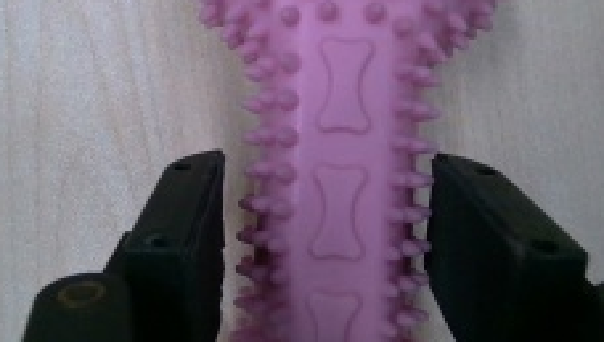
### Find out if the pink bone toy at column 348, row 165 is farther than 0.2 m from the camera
No.

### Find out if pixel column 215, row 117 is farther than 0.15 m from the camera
No.

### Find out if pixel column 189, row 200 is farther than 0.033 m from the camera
Yes.

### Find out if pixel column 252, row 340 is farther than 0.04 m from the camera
Yes.

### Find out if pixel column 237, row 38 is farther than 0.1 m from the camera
No.

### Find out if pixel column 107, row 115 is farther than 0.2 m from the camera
No.

